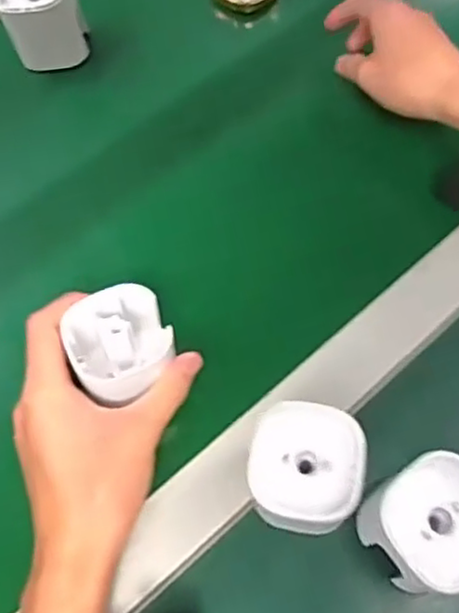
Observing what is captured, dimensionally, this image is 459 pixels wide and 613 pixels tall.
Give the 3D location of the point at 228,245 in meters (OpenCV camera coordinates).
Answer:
(-0.001, -0.049, 0.521)

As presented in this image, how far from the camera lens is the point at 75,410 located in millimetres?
349

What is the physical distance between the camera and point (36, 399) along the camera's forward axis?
35.1 centimetres

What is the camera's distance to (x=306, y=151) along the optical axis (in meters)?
0.510

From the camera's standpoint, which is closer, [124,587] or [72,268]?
[124,587]

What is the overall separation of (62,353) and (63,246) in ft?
0.530

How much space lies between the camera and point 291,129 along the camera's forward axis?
512 mm

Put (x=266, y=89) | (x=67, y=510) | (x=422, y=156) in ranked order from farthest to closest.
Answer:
(x=266, y=89) > (x=422, y=156) > (x=67, y=510)

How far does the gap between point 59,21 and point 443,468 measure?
42.8cm

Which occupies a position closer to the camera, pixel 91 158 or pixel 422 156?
pixel 422 156

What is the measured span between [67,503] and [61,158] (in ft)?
0.932

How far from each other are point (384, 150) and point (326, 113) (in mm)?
56

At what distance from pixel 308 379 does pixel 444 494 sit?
0.111m

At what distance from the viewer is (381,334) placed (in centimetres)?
41.2

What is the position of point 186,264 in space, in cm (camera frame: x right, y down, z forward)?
(-3.3, -3.3, 51.8)

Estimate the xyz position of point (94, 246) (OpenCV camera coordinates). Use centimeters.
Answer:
(-10.2, -4.7, 51.0)

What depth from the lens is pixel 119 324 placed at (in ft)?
1.200

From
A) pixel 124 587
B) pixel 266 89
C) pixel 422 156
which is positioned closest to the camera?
pixel 124 587

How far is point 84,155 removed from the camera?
522 mm

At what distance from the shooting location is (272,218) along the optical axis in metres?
0.518

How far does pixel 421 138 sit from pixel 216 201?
16.4 cm

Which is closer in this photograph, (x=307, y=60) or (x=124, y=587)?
(x=124, y=587)

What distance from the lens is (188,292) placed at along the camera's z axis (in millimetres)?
515
